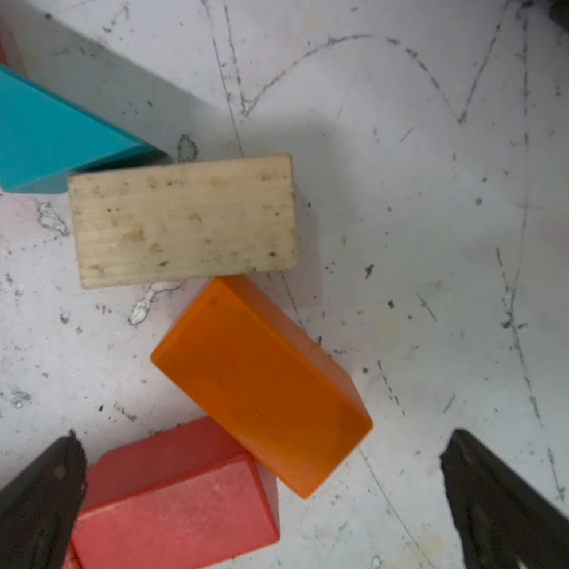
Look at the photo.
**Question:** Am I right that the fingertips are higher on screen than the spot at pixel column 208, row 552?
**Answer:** yes

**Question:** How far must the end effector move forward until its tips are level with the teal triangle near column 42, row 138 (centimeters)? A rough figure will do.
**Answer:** 4

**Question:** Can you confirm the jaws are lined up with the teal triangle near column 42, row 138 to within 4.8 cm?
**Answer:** no

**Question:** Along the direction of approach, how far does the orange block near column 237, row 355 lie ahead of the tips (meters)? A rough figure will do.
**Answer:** 0.02

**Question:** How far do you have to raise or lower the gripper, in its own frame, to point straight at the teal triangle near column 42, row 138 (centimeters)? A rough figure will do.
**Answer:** 6 up

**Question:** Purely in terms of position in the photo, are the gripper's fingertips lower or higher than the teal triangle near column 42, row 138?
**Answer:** lower

